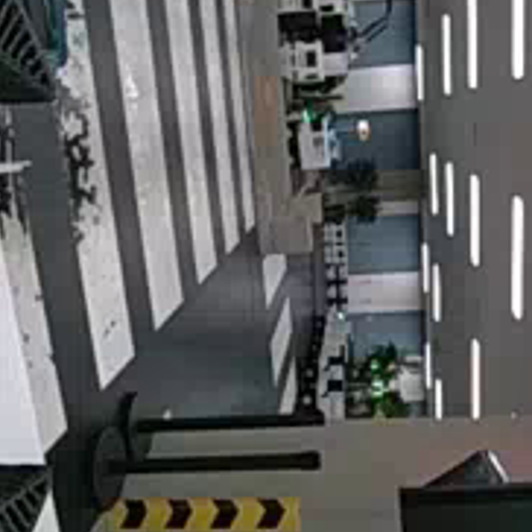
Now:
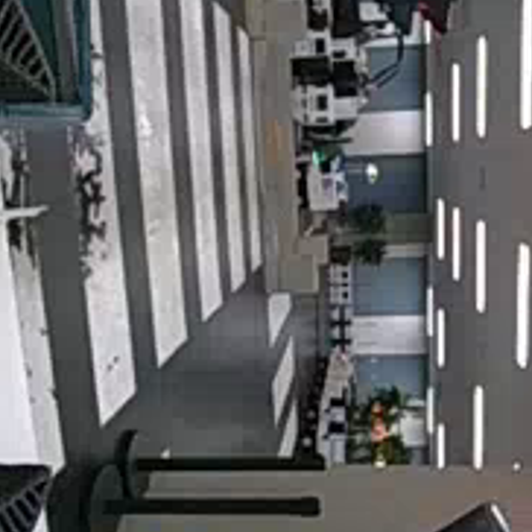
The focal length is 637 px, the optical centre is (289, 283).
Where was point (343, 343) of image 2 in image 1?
[339, 302]
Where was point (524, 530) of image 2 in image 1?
[520, 474]
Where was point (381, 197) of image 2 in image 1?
[373, 154]
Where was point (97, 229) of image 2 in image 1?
[88, 193]
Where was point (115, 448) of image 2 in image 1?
[116, 411]
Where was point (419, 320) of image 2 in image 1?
[415, 276]
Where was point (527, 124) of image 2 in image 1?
[519, 73]
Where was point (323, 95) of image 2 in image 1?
[311, 50]
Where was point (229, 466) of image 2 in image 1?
[230, 424]
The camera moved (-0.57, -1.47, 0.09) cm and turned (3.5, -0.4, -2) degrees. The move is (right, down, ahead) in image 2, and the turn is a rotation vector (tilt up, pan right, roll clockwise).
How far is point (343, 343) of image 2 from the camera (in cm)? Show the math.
Match in image 1: (339, 302)
Lens distortion: small
Without the rotation = (339, 302) rotated by (-3.5, 0.4, 2) degrees = (342, 343)
Parallax in x = 342 − 343 = -1 px, too small to triangulate
Estimated depth ≈ 1198.5 cm
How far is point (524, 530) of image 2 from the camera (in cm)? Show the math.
Match in image 1: (520, 474)
Lens distortion: small
Without the rotation = (520, 474) rotated by (-3.5, 0.4, 2) degrees = (522, 526)
Parallax in y = 526 − 530 = -4 px, too small to triangulate
Estimated depth ≈ 254.2 cm
